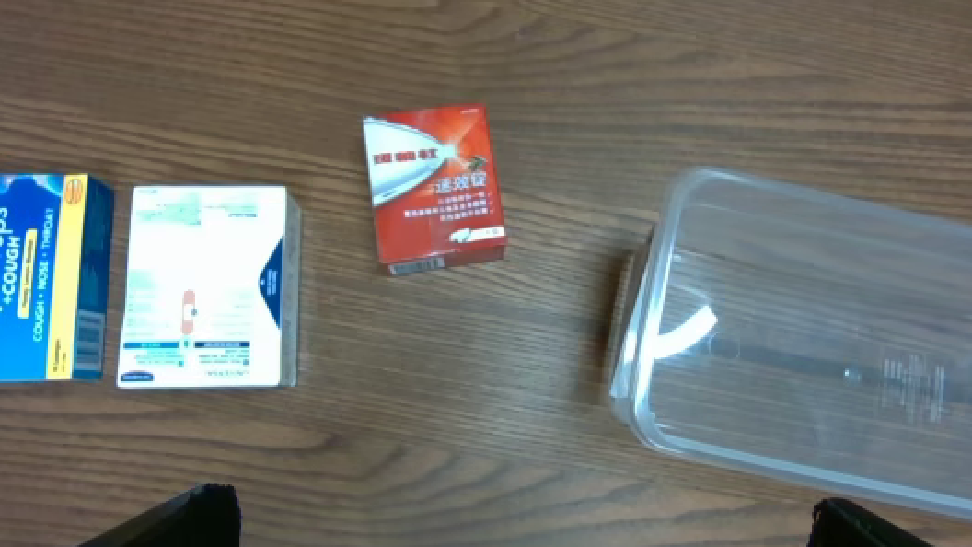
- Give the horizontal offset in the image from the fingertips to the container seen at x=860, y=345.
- Around 21.3 cm to the right.
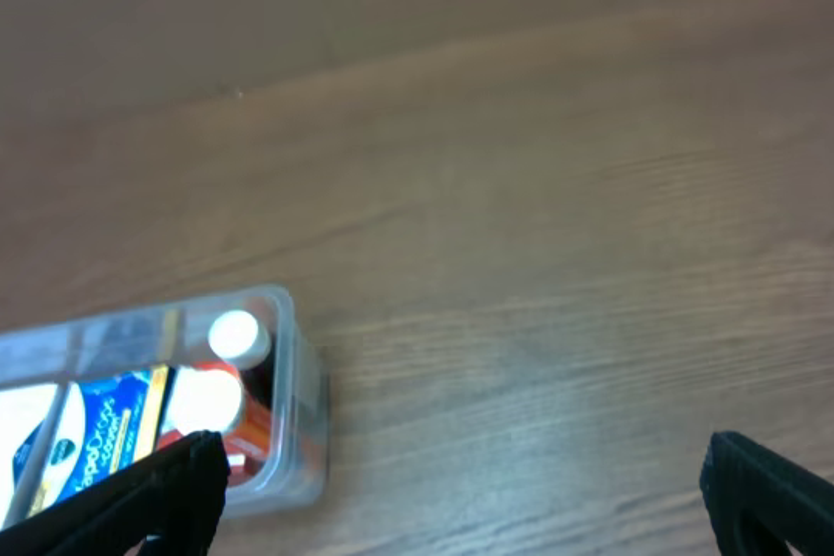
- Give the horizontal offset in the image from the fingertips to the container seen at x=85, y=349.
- Around 27.5 cm to the left.
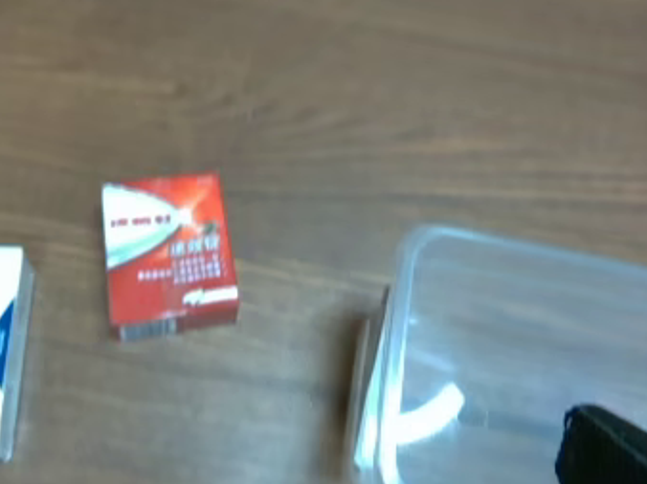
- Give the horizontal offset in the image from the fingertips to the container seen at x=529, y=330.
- Around 16.3 cm to the right.
